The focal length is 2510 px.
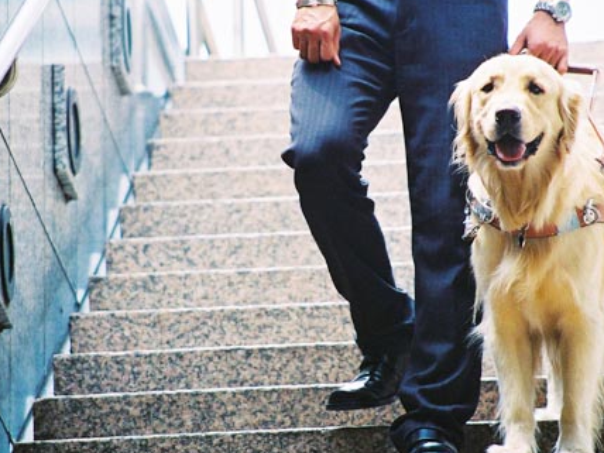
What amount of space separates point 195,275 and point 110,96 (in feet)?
5.03

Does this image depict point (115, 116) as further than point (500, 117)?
Yes

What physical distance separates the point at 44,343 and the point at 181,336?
0.53 m

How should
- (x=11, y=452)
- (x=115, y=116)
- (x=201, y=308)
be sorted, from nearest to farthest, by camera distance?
(x=11, y=452), (x=201, y=308), (x=115, y=116)

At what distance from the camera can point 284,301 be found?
8428 mm

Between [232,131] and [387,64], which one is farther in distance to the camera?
[232,131]

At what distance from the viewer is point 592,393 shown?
5.77 m

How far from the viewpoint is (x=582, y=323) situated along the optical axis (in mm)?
5766

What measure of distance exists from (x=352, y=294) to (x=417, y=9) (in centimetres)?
74

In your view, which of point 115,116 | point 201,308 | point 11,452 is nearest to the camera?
point 11,452

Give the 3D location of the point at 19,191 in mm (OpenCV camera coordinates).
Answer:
(-821, -102, 7314)

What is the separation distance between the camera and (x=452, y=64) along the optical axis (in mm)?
5808

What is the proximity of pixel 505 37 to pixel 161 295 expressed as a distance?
278 centimetres

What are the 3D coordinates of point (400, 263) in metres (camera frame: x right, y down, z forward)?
(0.33, 0.12, 8.46)

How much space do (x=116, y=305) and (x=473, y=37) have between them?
3.04 meters

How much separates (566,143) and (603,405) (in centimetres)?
63

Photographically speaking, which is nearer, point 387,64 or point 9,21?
point 387,64

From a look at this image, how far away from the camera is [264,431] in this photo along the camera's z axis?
6198mm

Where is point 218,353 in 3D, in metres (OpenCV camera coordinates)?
(-0.24, 0.37, 7.29)

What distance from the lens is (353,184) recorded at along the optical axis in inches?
232

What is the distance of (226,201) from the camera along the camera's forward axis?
31.1ft

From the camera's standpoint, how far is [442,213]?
227 inches

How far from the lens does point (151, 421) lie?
6783 millimetres
